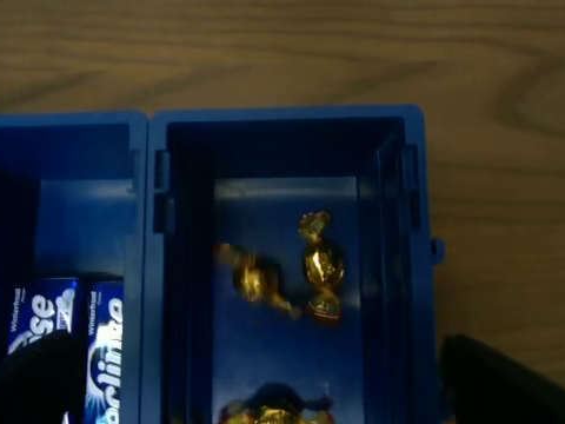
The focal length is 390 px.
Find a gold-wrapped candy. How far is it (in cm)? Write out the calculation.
Position in the image: (323, 260)
Edge pixels: (318, 212), (329, 322)
Size in pixels = sqrt((329 - 318)^2 + (322 - 212)^2) = 111 px
True size: about 5.8 cm
Depth = focal length * true size / size in pixels = 390 * 5.8 / 111 = 20.4 cm
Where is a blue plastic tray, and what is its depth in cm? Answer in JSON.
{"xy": [38, 194], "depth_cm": 21.7}
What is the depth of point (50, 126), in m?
0.15
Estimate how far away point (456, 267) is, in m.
0.21
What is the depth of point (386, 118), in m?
0.14
